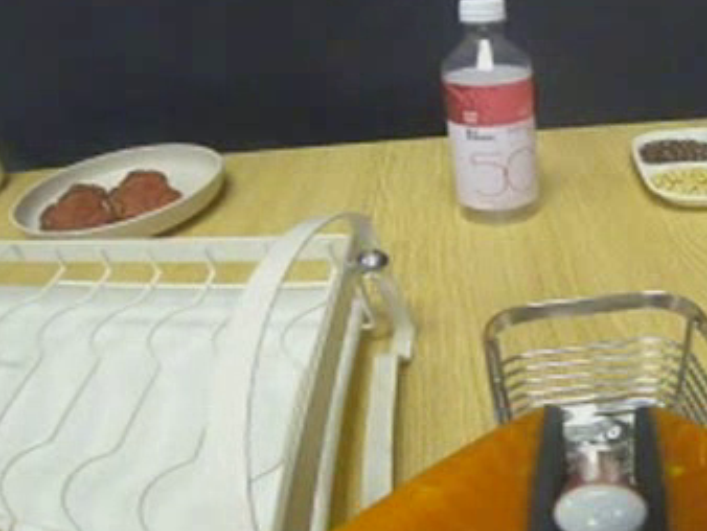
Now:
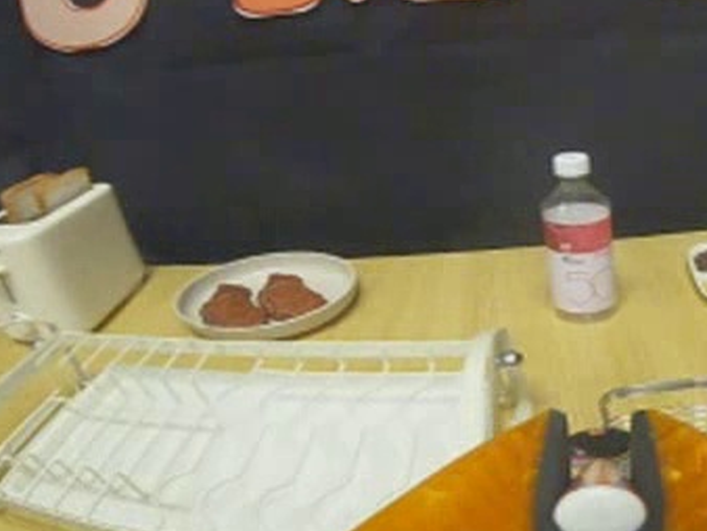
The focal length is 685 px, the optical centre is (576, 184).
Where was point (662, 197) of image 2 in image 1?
[602, 84]
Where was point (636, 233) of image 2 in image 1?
[569, 122]
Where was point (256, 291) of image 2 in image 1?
[109, 190]
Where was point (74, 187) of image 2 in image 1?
out of view
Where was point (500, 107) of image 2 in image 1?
out of view
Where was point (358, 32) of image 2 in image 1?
out of view
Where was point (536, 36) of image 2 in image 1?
out of view
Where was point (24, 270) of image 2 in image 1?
out of view
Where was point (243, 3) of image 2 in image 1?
out of view
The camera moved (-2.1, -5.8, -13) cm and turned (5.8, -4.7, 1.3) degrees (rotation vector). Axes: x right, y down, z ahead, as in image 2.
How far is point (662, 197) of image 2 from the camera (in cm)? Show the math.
In image 1: (602, 84)
Lens distortion: too large to triangulate
Estimated depth ≈ 81.6 cm
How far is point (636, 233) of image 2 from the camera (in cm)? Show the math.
In image 1: (569, 122)
Lens distortion: too large to triangulate
Estimated depth ≈ 82.9 cm
